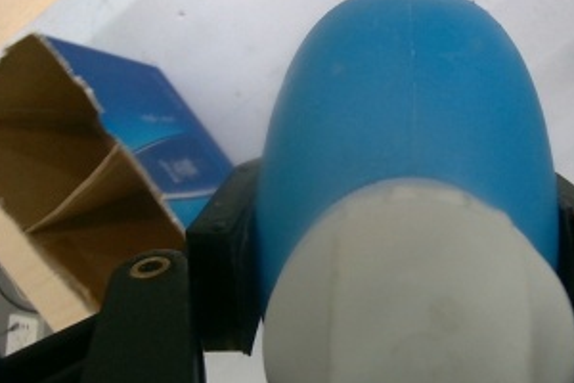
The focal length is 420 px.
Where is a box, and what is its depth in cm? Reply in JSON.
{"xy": [81, 188], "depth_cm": 28.7}
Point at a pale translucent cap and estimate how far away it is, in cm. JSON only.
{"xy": [419, 299], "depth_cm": 5.3}
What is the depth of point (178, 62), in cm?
43.8
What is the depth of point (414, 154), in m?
0.069
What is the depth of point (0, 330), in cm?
122.5
